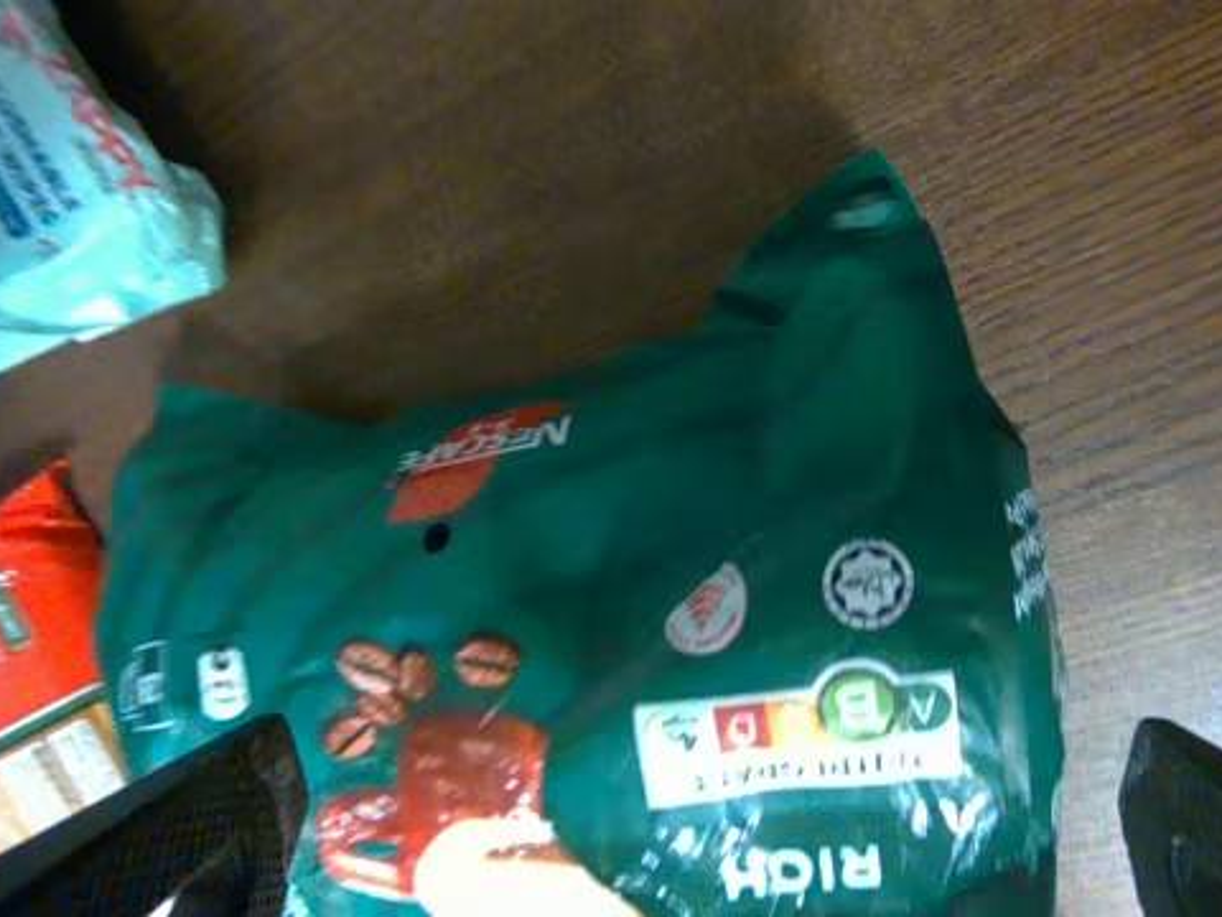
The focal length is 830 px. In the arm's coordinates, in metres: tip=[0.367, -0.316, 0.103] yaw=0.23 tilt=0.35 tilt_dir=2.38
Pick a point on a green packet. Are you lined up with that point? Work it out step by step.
Green packet: at (625, 607)
Spot straight below the gripper: (750, 673)
Offset right in the picture ≈ -0.022 m
Offset up in the picture ≈ 0.005 m
Picture right, in the arm's axes = (cos(yaw), sin(yaw)) = (cos(0.23), sin(0.23)) = (0.974, 0.228)
Picture up, in the arm's axes = (-sin(yaw), cos(yaw)) = (-0.228, 0.974)
Move = offset right × picture right + offset up × picture up = -0.022 × (0.974, 0.228) + 0.005 × (-0.228, 0.974) = (-0.023, 0.000) m
New position = tip + move = (0.367, -0.316) + (-0.023, 0.000) = (0.344, -0.316) m
Length of the move = √((-0.023)² + 0.000²) = 0.023 m
Lined up (within 0.02 m)? 0.023 ≥ 0.02, so no
